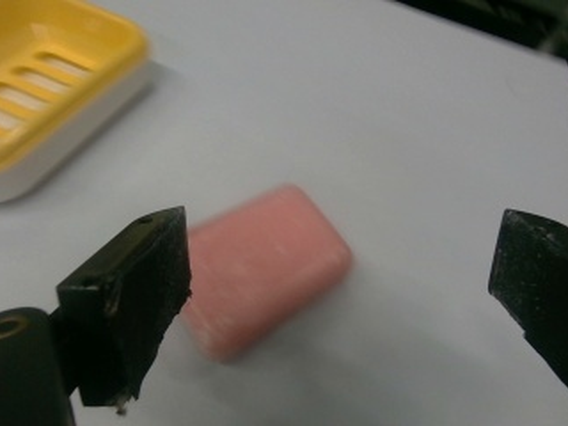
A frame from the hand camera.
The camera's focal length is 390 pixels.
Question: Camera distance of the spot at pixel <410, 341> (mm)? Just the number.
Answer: 183

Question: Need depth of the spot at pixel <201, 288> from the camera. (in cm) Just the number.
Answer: 15.3

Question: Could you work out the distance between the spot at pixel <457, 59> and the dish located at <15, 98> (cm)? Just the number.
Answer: 33.1

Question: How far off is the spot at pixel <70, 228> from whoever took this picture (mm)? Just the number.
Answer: 192

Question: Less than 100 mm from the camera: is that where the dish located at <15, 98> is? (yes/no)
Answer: no

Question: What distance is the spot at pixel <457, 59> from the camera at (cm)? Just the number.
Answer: 33.3

